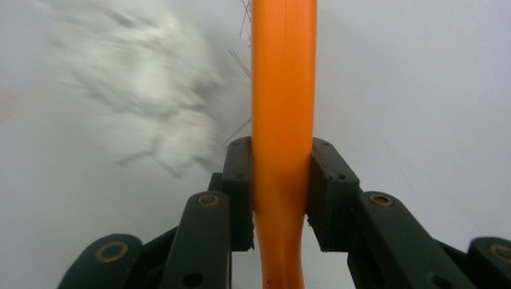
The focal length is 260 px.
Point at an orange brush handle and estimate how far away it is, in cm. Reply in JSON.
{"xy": [282, 17], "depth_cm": 8.3}
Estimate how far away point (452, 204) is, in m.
0.189
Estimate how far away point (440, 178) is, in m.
0.192
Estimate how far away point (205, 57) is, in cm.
20.5
